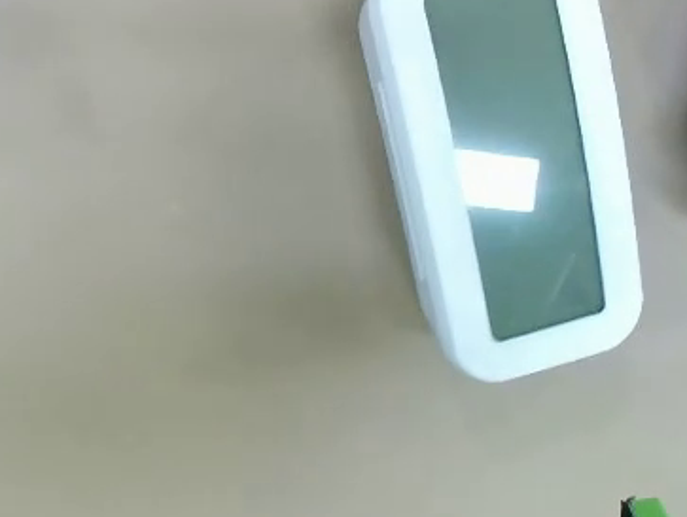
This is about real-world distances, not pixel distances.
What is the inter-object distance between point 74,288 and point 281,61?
0.111 metres

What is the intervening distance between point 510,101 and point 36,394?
20.5 cm

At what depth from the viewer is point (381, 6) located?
18.8 centimetres

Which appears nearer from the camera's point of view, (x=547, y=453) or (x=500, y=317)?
(x=500, y=317)

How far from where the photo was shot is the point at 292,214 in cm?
24.5

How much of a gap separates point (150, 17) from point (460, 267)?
0.137 metres

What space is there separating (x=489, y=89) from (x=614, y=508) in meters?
0.207

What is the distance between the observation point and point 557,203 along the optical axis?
0.674 feet

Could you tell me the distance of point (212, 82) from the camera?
232 mm

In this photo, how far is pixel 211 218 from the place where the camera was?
0.796ft

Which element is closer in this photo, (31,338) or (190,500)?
(31,338)

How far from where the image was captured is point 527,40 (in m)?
0.193

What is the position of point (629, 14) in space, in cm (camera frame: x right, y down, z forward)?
(10.7, -9.7, 23.8)

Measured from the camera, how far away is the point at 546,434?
0.899 ft

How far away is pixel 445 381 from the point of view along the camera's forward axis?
0.265 meters

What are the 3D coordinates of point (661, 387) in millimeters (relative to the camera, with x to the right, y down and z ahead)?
(140, 54, 275)

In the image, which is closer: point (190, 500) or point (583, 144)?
point (583, 144)

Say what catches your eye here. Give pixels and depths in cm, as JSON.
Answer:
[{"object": "clock", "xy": [506, 161], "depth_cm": 20.1}]
